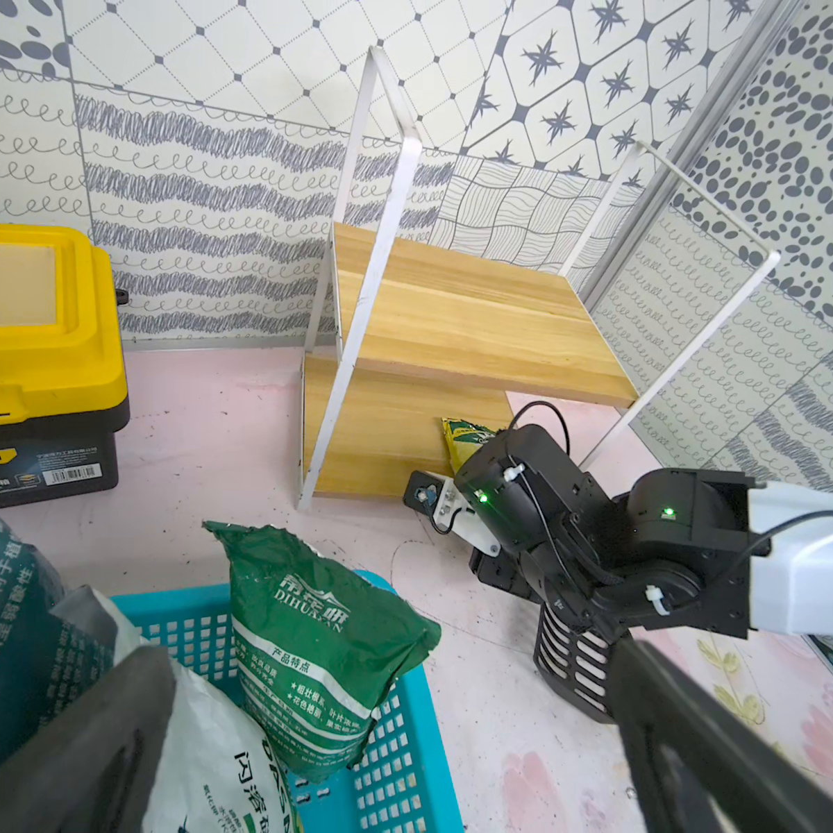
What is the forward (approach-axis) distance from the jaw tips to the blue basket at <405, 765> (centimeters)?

Approximately 11.2 centimeters

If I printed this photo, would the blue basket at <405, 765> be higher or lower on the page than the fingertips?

Lower

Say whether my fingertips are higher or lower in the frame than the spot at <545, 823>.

Higher

